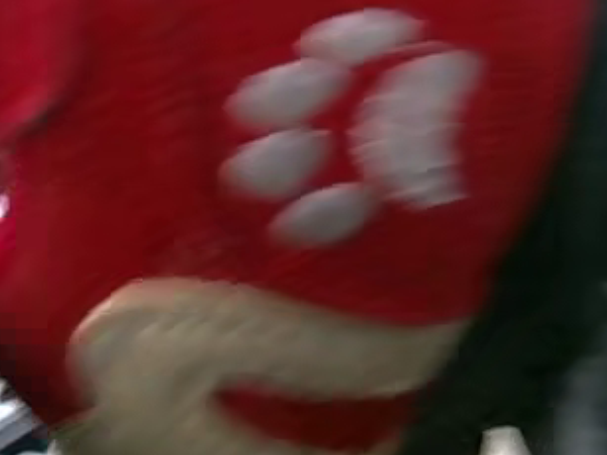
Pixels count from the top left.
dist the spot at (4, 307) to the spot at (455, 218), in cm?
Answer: 4.9
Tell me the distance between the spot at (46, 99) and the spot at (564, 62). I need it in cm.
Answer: 5.3
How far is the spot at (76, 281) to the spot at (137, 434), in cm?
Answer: 1.9
